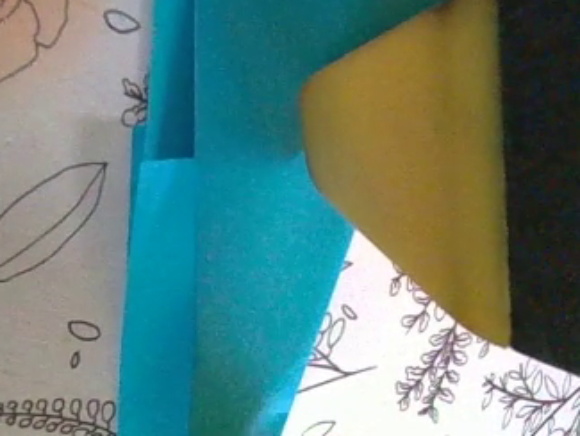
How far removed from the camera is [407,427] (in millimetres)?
127

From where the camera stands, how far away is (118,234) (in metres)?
0.093

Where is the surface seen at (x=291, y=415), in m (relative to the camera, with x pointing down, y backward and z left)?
(0.032, -0.112, 0.000)

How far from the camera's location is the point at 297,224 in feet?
0.313

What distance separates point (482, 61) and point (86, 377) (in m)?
0.064

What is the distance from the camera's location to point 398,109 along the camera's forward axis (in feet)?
0.242

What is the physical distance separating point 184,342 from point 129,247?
1.5 centimetres

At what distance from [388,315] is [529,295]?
5.5 cm

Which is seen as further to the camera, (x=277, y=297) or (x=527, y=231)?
(x=277, y=297)

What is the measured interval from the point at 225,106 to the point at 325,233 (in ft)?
0.074

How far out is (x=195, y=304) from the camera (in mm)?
93

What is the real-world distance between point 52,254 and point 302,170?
35 mm

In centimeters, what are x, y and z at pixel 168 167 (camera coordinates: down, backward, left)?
(-0.7, -9.2, 1.6)

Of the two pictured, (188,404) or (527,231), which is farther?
(188,404)

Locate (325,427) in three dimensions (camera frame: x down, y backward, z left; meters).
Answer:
(0.035, -0.116, -0.006)

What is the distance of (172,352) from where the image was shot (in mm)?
95

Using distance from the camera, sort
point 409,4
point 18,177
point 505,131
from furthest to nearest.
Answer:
point 409,4, point 18,177, point 505,131

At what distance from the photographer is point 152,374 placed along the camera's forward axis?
0.312 feet

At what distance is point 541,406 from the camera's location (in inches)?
5.85

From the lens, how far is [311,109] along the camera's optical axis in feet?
0.300

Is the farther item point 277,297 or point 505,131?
point 277,297

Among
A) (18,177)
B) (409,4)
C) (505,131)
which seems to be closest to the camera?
(505,131)
